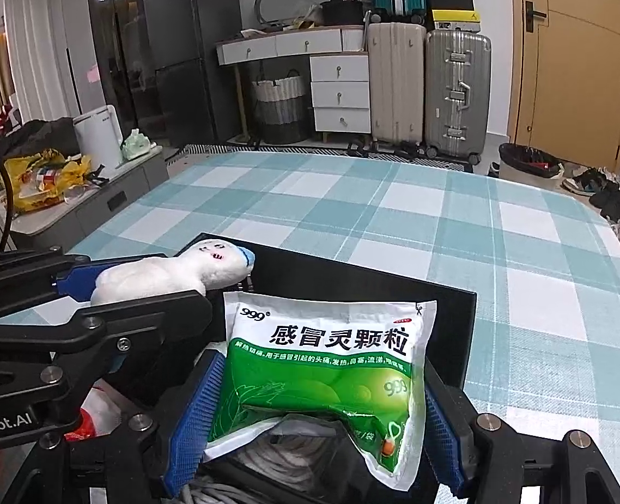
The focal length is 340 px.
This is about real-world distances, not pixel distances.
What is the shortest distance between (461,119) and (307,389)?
1805mm

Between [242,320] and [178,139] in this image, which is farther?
[178,139]

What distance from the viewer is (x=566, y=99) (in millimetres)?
1530

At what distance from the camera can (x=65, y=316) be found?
0.265 meters

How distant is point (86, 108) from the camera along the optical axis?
2.619m

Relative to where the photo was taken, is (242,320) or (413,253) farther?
(413,253)

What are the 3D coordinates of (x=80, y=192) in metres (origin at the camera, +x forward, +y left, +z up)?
(0.813, 0.678, 0.188)

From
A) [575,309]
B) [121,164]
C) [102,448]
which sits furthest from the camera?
[121,164]

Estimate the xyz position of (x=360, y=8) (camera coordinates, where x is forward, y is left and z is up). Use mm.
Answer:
(1495, -272, 1367)

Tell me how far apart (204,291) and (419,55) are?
70.01 inches

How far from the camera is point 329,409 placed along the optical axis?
3.44 inches

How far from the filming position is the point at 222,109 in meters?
2.133

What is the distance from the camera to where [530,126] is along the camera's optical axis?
1763 millimetres

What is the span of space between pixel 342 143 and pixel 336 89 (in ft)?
1.108

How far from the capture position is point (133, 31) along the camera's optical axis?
1.960m

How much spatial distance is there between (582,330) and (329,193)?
1.072 feet

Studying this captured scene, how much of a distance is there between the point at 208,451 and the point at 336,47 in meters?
1.949

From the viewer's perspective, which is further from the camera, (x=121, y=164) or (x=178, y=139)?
(x=178, y=139)

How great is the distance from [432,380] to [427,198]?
0.342 meters

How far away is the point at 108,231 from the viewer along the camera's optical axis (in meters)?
0.400

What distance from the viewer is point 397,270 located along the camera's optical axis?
0.287m

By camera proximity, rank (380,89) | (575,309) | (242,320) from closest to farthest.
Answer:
(242,320), (575,309), (380,89)

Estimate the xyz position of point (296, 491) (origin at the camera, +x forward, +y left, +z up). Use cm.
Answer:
(8.6, 0.5, -7.6)
